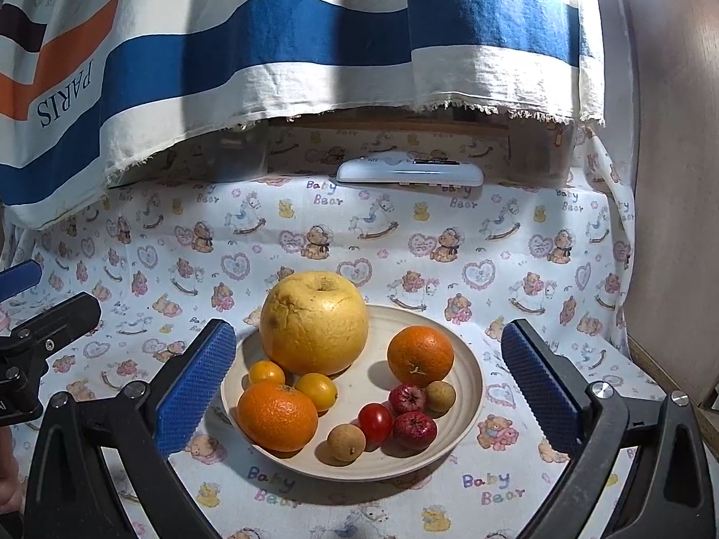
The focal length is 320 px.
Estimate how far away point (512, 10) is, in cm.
19.5
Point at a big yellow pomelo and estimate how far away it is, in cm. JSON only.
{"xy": [313, 317], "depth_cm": 21.5}
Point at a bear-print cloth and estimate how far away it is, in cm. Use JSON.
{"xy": [174, 254], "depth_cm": 33.0}
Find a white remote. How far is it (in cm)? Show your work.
Position in the image: (394, 164)
Endpoints: (340, 165), (481, 170)
Size in pixels = √((481 − 340)² + (170 − 165)²) = 141 px
True size ≈ 13.5 cm
Distance from the camera = focal length × true size ÷ size in pixels = 320 × 13.5 ÷ 141 = 30.6 cm
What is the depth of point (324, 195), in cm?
30.7
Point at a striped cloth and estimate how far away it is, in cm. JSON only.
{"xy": [154, 14], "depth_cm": 19.0}
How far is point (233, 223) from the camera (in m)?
0.314
